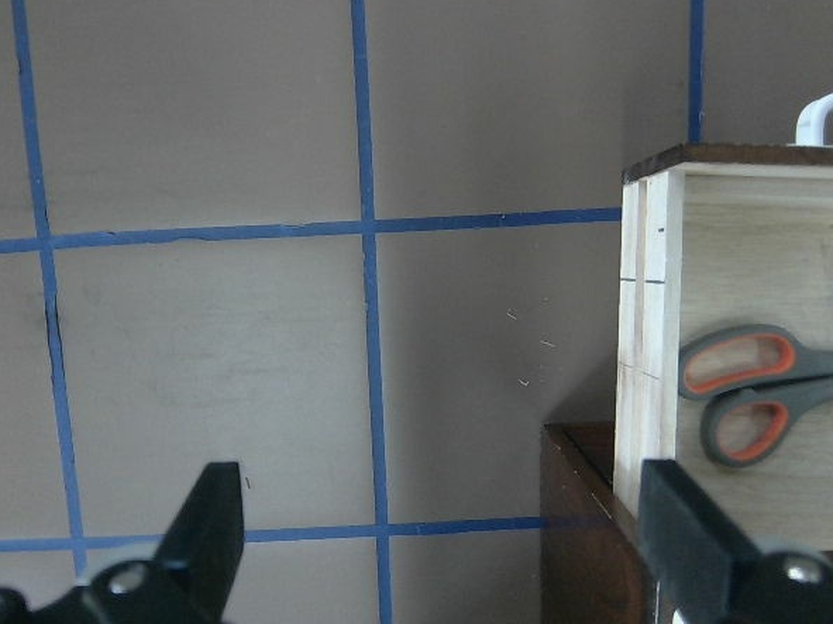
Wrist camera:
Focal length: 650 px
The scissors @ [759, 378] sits 293 mm from the gripper's fingertips.
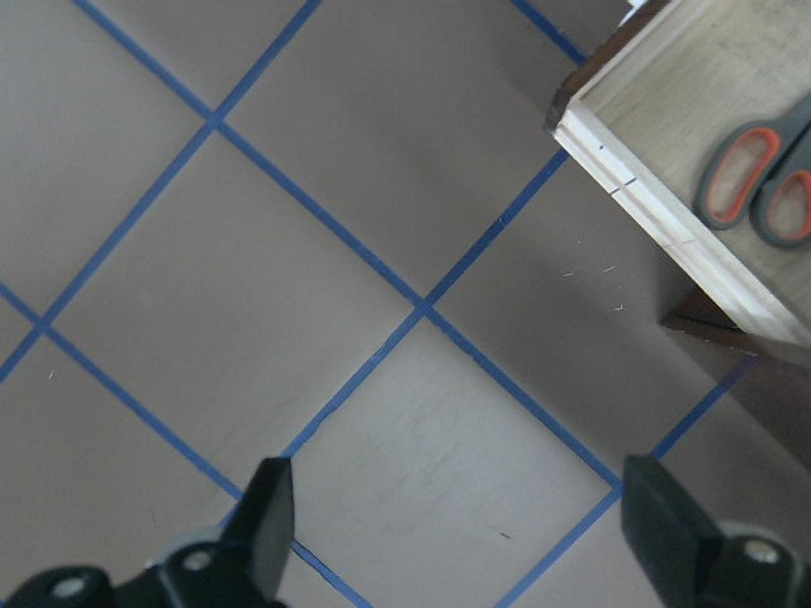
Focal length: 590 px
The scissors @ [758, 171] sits 323 mm from the gripper's fingertips.
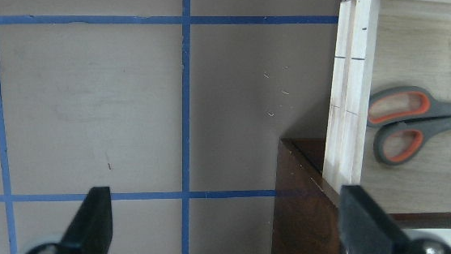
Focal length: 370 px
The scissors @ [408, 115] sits 305 mm from the gripper's fingertips.
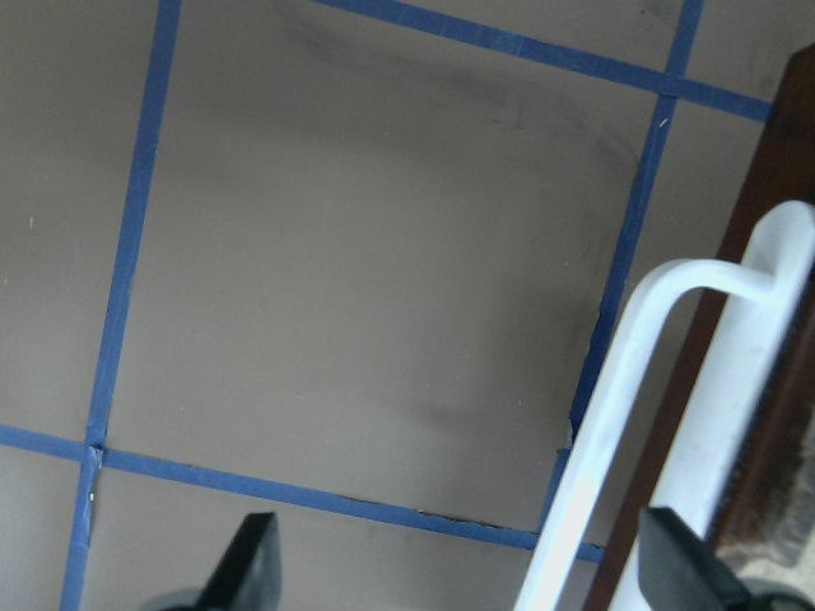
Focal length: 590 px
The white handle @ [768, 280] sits 105 mm from the gripper's fingertips.
